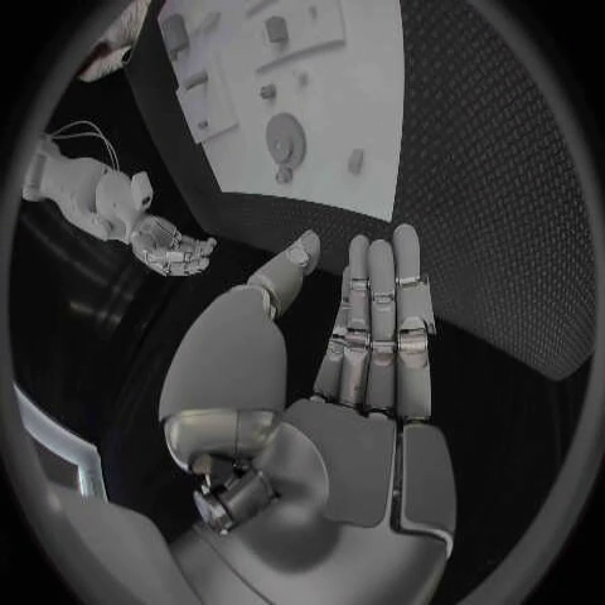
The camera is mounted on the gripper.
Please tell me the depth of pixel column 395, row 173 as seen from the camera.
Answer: 155 millimeters.
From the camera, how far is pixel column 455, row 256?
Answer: 165 millimeters.
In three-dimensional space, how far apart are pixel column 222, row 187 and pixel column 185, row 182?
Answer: 231 millimeters.
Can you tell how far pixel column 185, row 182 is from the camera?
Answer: 432 millimeters.
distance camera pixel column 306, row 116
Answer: 161 millimeters.
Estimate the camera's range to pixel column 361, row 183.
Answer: 189 millimeters.
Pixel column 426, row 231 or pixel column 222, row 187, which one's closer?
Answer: Pixel column 426, row 231.
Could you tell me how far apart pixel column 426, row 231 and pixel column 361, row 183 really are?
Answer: 96 millimeters.
